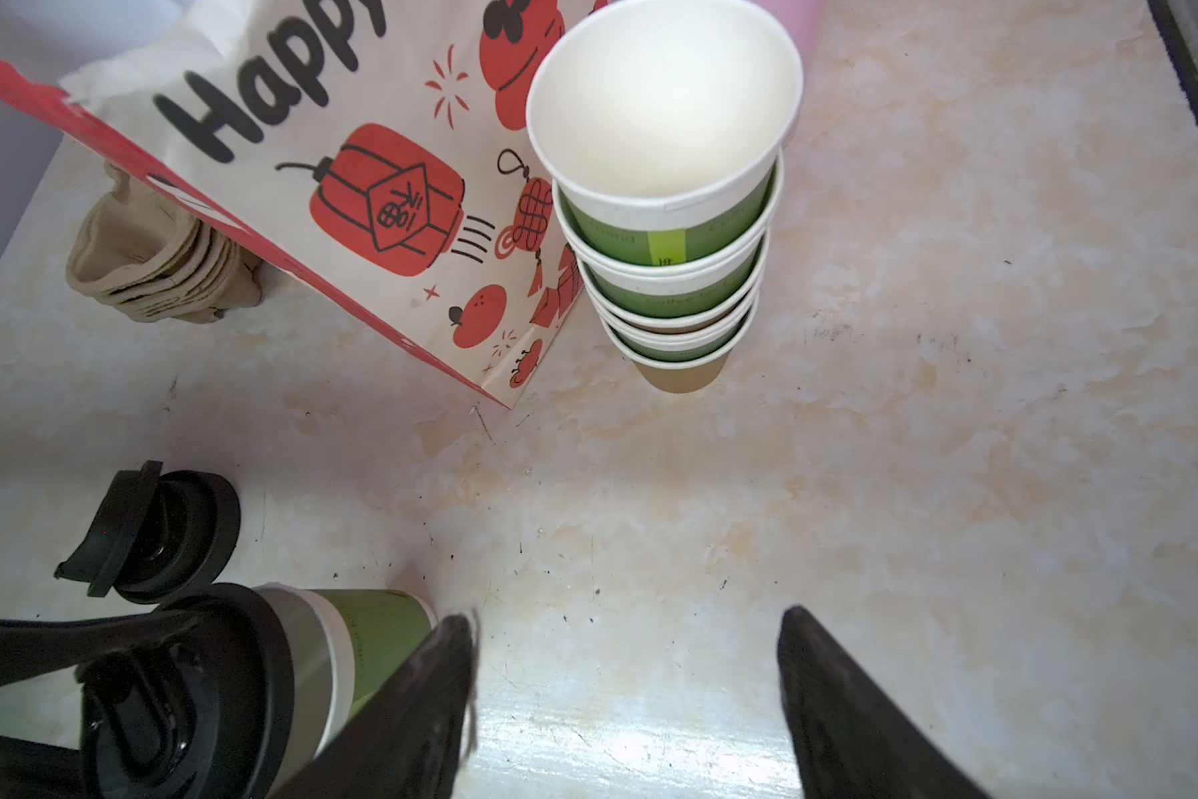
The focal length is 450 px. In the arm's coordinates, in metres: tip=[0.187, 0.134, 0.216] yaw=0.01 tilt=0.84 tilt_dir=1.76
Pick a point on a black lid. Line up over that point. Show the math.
Black lid: at (189, 703)
Spot straight below the gripper: (682, 580)
Gap right in the image ~ -0.173 m
Gap up in the image ~ -0.033 m
Image right, in the arm's axes = (cos(yaw), sin(yaw)) = (cos(0.01), sin(0.01)) = (1.000, 0.010)
Image up, in the arm's axes = (-sin(yaw), cos(yaw)) = (-0.010, 1.000)
Move = gap right * image right + gap up * image up = -0.173 * (1.000, 0.010) + (-0.033) * (-0.010, 1.000) = (-0.173, -0.035) m
Target = tip + move = (0.187, 0.134) + (-0.173, -0.035) = (0.014, 0.099) m
Distance to move = sqrt((-0.173)**2 + (-0.035)**2) = 0.177 m
Lined up already (within 0.02 m)? 0.177 >= 0.02, so no
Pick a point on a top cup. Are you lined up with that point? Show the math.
Top cup: at (665, 90)
Spot straight below the gripper: (682, 580)
Gap right in the image ~ 0.015 m, ignoring height (the point only appears left of the landing spot because of the viewpoint)
Gap up in the image ~ 0.177 m
Image right, in the arm's axes = (cos(yaw), sin(yaw)) = (cos(0.01), sin(0.01)) = (1.000, 0.010)
Image up, in the arm's axes = (-sin(yaw), cos(yaw)) = (-0.010, 1.000)
Move = gap right * image right + gap up * image up = 0.015 * (1.000, 0.010) + 0.177 * (-0.010, 1.000) = (0.013, 0.177) m
Target = tip + move = (0.187, 0.134) + (0.013, 0.177) = (0.200, 0.311) m
Distance to move = sqrt(0.013**2 + 0.177**2) = 0.177 m
Lined up (within 0.02 m)? 0.177 >= 0.02, so no
